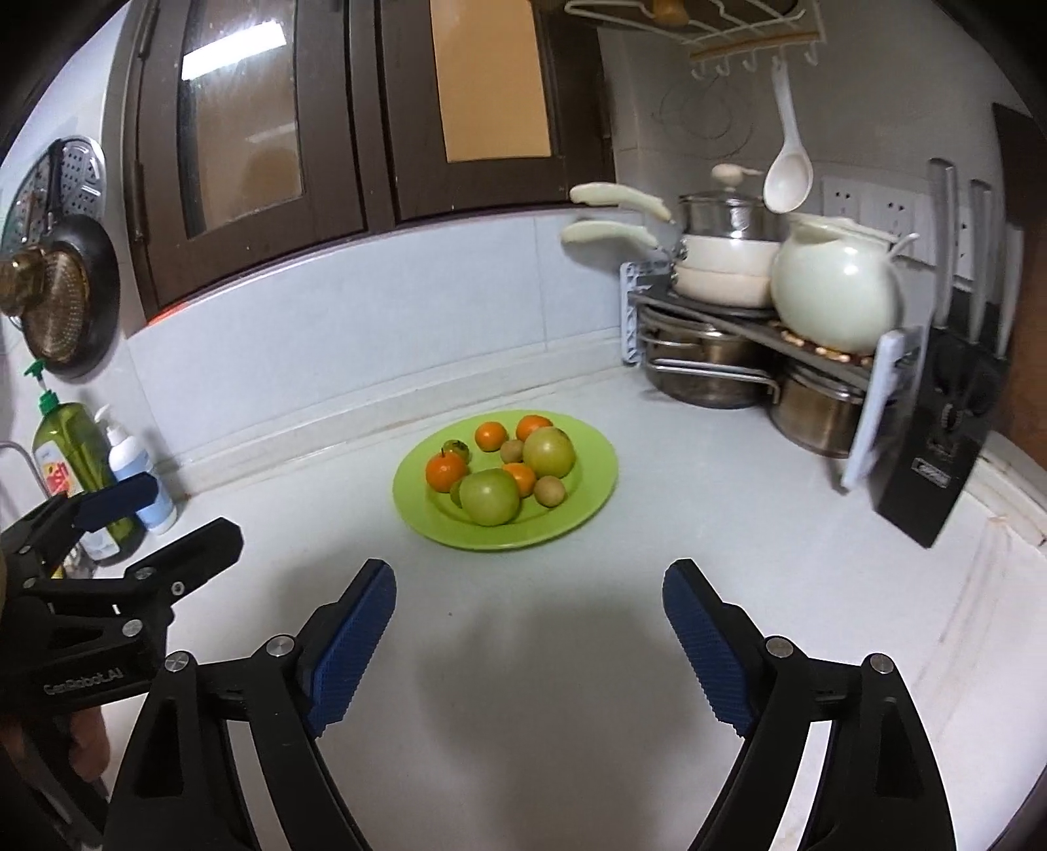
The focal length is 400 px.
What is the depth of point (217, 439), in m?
0.43
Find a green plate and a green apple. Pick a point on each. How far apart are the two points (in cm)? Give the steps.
Green plate: pixel (430, 512), depth ≈ 35.1 cm
Green apple: pixel (489, 495), depth ≈ 32.0 cm
Gap in the image plane ≈ 6.0 cm
Depth gap = 35.1 - 32.0 = 3.1 cm
Straight-line distance = √(gap in the image plane² + depth gap²) = √(6.0² + 3.1²) = 6.8 cm
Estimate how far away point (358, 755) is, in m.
0.18
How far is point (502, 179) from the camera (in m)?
0.49
